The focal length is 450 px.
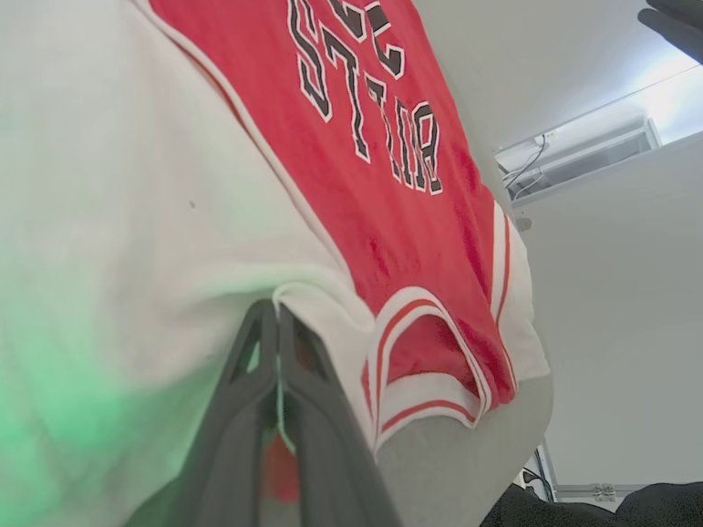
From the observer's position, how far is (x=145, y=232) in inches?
3.74

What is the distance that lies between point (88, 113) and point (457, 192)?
26.5 cm

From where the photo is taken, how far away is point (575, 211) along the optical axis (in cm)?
127.6

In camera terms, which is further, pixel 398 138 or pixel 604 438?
pixel 604 438

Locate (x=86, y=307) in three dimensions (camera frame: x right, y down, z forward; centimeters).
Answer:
(-5.1, 0.9, 8.1)

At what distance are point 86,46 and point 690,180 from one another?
1.360 m

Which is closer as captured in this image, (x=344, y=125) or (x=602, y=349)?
(x=344, y=125)

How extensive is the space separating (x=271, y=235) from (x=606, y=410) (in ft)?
4.514

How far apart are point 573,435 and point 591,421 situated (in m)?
0.062

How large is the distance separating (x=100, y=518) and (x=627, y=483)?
1474 millimetres

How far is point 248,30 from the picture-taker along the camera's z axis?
16.1cm

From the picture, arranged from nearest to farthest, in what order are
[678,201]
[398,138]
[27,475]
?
[27,475], [398,138], [678,201]

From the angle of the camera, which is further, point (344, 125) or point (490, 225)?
point (490, 225)

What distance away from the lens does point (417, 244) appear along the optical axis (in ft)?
0.784

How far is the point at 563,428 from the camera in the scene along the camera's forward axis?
1320mm

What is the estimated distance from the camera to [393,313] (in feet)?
0.659

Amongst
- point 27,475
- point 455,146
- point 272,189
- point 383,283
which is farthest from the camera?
point 455,146

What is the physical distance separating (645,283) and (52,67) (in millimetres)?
1367

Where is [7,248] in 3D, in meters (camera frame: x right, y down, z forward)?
(-0.063, -0.003, 0.074)

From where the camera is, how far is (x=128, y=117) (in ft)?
0.313

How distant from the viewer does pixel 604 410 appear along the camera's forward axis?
1.267 metres

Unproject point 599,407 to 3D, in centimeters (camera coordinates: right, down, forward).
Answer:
(63.4, 37.1, 127.2)

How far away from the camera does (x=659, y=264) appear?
1.188 m
